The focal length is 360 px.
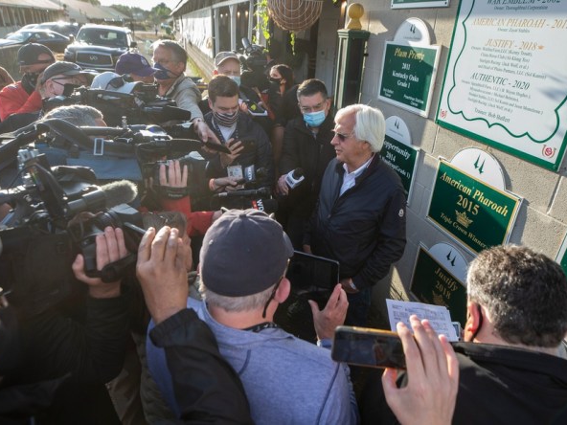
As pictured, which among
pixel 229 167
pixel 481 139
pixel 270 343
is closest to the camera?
pixel 270 343

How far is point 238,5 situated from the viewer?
13164 mm

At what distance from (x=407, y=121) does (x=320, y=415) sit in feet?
8.32

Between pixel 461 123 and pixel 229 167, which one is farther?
pixel 229 167

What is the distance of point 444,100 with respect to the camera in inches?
99.5

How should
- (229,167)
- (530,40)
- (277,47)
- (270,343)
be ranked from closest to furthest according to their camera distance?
1. (270,343)
2. (530,40)
3. (229,167)
4. (277,47)

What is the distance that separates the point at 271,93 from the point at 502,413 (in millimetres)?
5277

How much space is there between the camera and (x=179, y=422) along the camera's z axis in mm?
1015

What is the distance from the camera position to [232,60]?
5.19 metres

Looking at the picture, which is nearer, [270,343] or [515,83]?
[270,343]

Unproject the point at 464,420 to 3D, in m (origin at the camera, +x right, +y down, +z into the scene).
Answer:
(0.53, 0.61, 1.03)

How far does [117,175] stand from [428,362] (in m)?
1.66

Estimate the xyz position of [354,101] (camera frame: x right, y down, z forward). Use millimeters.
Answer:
(740, -1147, 3703)

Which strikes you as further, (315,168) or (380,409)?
(315,168)

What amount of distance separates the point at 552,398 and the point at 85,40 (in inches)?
679

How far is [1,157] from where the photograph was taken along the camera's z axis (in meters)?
1.75

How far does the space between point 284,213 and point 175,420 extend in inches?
115

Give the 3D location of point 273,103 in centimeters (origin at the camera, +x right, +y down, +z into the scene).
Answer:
(-15, -165, 546)

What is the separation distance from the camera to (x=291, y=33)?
773cm

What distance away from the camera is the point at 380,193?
7.94 feet

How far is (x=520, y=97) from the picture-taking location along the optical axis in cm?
197

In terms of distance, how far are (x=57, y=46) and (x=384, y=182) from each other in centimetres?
1577

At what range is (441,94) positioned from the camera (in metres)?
2.56
